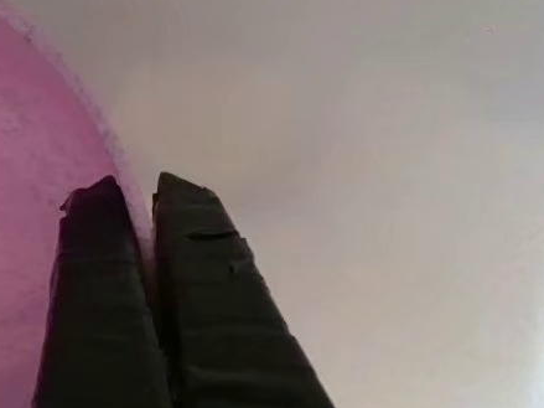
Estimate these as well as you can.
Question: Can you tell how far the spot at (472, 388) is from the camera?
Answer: around 0.241 m

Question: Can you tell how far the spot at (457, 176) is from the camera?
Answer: around 0.218 m

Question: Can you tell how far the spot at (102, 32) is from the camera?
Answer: around 0.219 m

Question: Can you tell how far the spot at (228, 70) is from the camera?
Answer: around 0.217 m

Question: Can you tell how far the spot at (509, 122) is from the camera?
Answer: around 0.210 m

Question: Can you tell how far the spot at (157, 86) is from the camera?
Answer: around 0.222 m

